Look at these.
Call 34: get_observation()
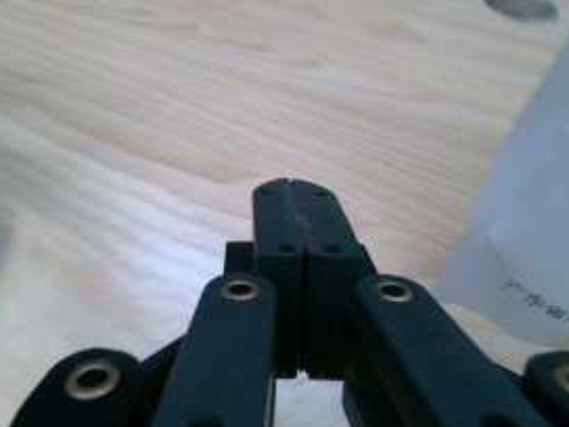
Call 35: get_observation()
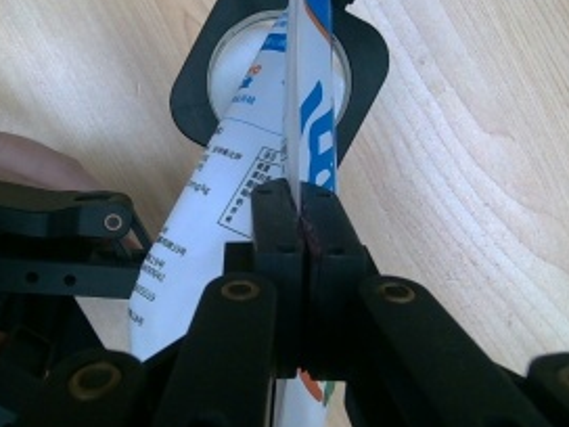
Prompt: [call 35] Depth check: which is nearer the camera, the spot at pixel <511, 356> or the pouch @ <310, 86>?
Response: pouch @ <310, 86>

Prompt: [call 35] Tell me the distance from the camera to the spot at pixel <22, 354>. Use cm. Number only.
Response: 16.6

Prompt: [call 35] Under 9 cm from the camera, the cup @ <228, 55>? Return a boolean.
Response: False

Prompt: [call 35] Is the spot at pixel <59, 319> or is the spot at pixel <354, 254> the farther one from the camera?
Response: spot at pixel <59, 319>

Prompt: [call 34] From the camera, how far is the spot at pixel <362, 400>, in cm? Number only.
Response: 7.2

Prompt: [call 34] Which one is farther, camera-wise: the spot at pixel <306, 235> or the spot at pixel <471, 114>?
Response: spot at pixel <471, 114>

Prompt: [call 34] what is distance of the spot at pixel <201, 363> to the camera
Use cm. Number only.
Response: 5.7

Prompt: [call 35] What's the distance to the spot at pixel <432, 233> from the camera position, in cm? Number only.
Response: 27.0

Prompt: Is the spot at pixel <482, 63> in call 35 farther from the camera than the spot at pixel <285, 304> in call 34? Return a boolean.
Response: True

